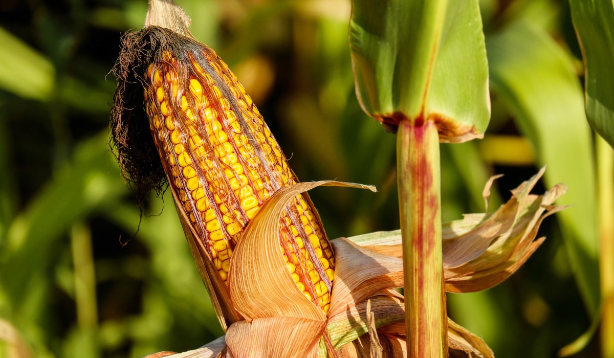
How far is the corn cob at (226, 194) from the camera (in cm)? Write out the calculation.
Edges: (170, 50), (311, 302)
Actual size ≈ 11.9 cm
Size in the image = √((311 - 170)² + (302 - 50)²) = 289 px
Focal length ≈ 2290 px
Distance from the camera = focal length · actual size / size in the image = 2290 · 11.9 / 289 = 94.3 cm
